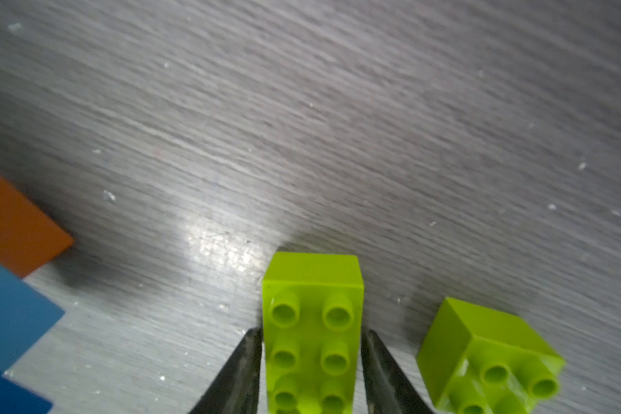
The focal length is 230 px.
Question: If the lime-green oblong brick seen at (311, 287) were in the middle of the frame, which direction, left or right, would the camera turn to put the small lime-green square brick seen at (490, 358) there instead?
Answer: right

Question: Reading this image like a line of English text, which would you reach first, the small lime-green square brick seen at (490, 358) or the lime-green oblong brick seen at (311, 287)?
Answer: the lime-green oblong brick

